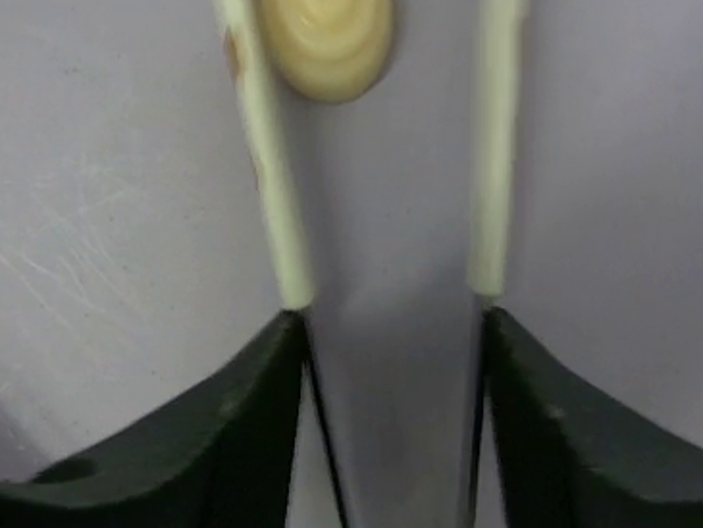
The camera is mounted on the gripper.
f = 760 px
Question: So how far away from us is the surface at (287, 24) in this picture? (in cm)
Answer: Roughly 14.3 centimeters from the viewpoint.

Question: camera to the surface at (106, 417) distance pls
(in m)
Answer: Maybe 0.158 meters.

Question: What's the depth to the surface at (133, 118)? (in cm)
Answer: The camera is 15.5 centimeters from the surface at (133, 118).

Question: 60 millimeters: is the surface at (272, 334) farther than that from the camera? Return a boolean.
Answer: True

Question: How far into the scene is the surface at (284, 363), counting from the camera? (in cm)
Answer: 12.2 centimeters.

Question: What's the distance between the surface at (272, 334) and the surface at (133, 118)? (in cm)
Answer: The distance is about 5.6 centimeters.

